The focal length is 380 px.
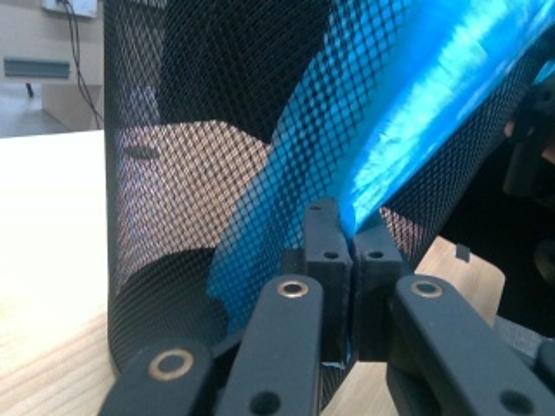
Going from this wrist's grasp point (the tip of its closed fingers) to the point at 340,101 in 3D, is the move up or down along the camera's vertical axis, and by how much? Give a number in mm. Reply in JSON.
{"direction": "up", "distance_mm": 46}

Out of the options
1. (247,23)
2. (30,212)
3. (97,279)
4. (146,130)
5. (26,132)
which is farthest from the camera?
(26,132)

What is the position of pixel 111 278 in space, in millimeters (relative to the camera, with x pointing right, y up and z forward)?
(-97, -41, 228)

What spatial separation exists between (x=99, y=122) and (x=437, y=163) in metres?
1.752

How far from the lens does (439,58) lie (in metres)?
0.122

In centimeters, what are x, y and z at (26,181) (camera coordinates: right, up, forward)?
(-27.5, 3.0, 42.8)

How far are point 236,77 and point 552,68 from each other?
280mm

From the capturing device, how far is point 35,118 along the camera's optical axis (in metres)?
1.839

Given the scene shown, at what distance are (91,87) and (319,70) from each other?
1668 millimetres

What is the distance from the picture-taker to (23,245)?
34.2 centimetres

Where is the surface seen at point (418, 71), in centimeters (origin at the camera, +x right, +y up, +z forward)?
(4.7, 4.6, 12.3)

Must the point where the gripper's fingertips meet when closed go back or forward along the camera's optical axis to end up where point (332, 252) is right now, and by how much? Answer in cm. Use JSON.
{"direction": "back", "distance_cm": 3.0}

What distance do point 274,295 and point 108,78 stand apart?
148mm

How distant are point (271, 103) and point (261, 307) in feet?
0.311

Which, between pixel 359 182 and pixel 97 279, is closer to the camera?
pixel 359 182

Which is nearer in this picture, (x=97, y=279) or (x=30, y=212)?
(x=97, y=279)

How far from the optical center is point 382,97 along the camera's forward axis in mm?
128

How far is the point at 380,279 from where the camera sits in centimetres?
8.0

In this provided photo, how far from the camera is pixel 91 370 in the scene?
0.262 metres

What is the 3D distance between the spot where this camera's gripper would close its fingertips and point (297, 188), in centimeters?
4.2

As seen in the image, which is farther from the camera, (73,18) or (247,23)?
(73,18)

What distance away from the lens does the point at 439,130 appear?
126mm

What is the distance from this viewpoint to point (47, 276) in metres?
0.319

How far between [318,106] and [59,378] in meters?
0.244

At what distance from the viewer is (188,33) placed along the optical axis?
142 mm

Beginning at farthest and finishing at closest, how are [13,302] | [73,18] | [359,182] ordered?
[73,18]
[13,302]
[359,182]

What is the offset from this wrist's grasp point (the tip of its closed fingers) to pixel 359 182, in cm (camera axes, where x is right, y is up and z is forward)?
(0.7, 1.5, -0.7)
